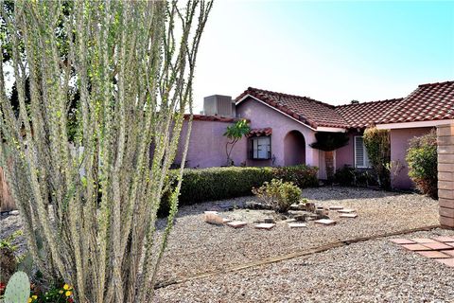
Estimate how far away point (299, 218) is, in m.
8.32
